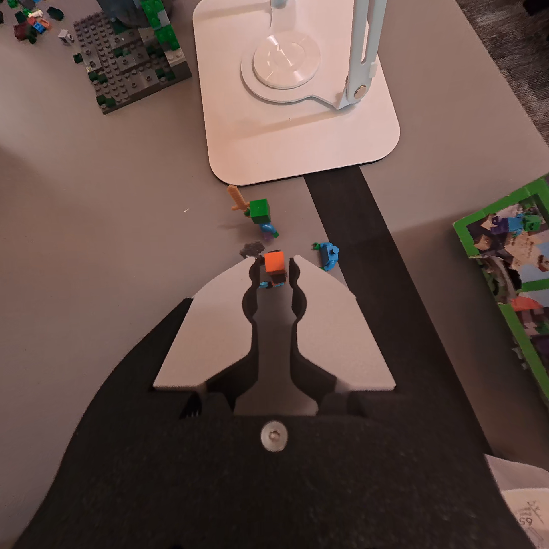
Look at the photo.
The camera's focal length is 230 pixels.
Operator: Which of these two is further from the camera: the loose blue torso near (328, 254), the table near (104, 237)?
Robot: The table.
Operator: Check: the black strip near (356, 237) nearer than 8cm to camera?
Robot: No.
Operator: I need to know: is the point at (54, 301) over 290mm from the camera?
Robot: No.
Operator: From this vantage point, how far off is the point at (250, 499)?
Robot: 4cm.
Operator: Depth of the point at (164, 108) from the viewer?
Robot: 23cm.
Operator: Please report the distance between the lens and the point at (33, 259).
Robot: 21cm.
